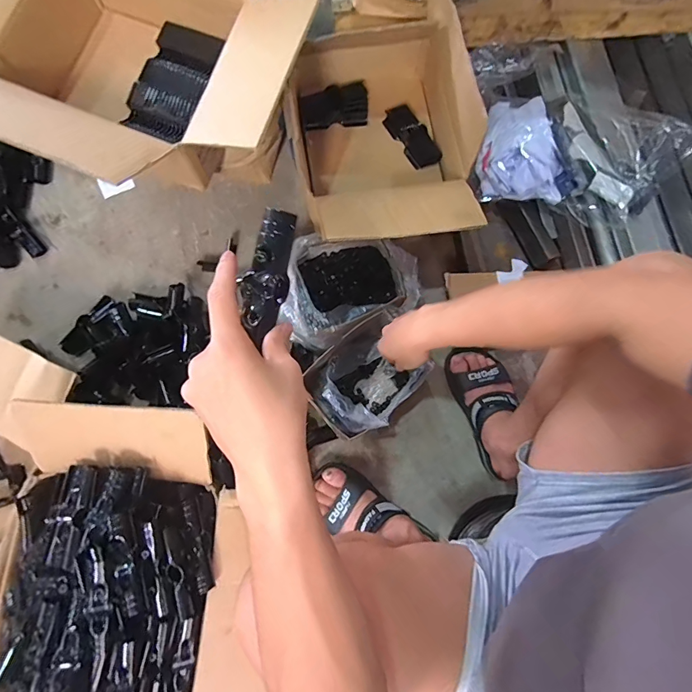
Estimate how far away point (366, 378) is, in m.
0.682
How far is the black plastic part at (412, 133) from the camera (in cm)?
81.4
